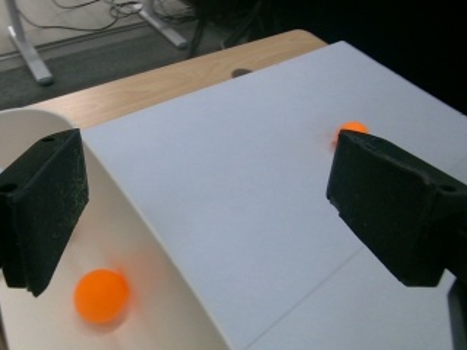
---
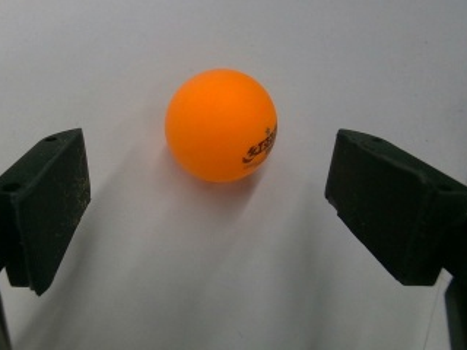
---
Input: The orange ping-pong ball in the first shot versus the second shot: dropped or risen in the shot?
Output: dropped
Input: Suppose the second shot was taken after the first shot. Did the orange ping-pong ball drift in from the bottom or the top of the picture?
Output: the bottom
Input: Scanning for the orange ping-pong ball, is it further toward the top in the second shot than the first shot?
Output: yes
